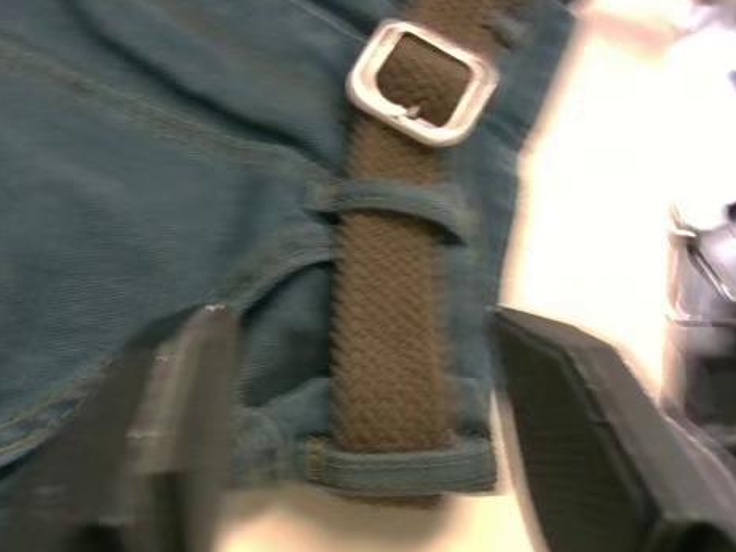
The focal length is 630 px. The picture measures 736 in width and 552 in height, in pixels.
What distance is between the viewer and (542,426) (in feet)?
0.26

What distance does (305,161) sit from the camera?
0.21 metres

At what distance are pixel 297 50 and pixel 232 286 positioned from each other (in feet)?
0.34

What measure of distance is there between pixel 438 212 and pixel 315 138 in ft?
0.17

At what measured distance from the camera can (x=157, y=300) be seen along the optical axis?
0.561ft

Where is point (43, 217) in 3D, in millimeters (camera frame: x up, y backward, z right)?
(17, -173, -92)

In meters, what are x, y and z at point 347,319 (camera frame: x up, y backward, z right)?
(-0.012, -0.166, -0.006)

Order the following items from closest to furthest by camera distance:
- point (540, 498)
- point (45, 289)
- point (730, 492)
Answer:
point (730, 492), point (540, 498), point (45, 289)

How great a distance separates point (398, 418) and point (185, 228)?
86 mm

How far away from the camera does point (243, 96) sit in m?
0.21

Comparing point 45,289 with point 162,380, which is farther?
point 45,289

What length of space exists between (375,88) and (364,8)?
52mm

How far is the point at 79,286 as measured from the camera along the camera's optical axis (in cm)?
16.8

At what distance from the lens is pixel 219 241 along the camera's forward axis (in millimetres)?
185

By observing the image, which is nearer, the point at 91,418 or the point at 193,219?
the point at 91,418

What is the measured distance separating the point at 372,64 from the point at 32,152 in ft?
0.37

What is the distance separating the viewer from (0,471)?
140 mm

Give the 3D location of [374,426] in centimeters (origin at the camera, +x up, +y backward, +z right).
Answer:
(-3.6, -15.0, 0.1)

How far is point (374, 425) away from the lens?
0.15 m

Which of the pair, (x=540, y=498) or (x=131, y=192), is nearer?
(x=540, y=498)

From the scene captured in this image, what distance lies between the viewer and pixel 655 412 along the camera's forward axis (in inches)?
2.70

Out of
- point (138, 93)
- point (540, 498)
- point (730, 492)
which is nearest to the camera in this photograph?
point (730, 492)

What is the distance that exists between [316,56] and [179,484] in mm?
197
